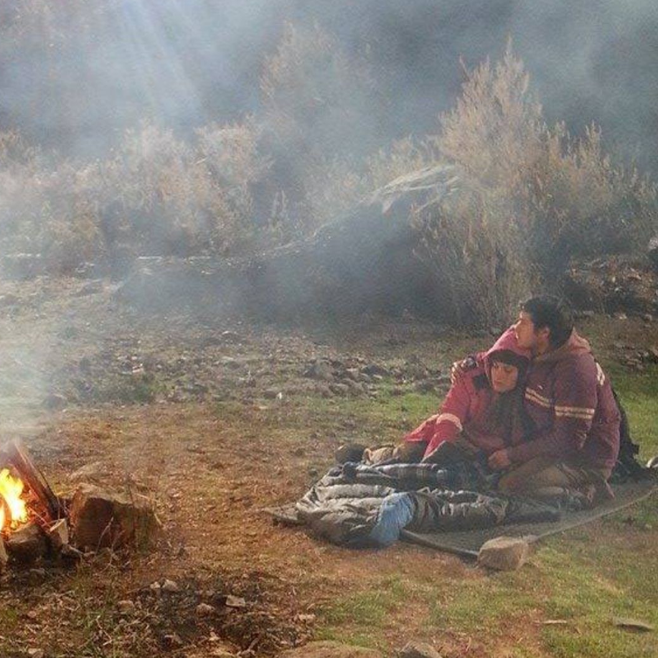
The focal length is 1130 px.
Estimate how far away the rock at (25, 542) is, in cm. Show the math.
Endpoints: (27, 524), (27, 565)
Physical span ~ 15.3 cm
Span in the image = 565 - 524 = 41 px
Depth = focal length * physical span / span in the image = 1130 * 15.3 / 41 = 421.7 cm
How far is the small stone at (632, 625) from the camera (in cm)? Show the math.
Endpoints: (612, 623), (652, 628)
Physical span ~ 13.5 cm
Span in the image = sqrt((652 - 612)**2 + (628 - 623)**2) = 40 px
Depth = focal length * physical span / span in the image = 1130 * 13.5 / 40 = 381.4 cm
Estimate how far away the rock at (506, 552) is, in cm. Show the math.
Endpoints: (477, 553), (529, 553)
Physical span ~ 19.9 cm
Span in the image = 529 - 477 = 52 px
Depth = focal length * physical span / span in the image = 1130 * 19.9 / 52 = 432.4 cm
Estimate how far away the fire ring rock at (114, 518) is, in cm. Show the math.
Endpoints: (69, 522), (159, 523)
Physical span ~ 35.1 cm
Span in the image = sqrt((159 - 69)**2 + (523 - 522)**2) = 90 px
Depth = focal length * physical span / span in the image = 1130 * 35.1 / 90 = 440.7 cm
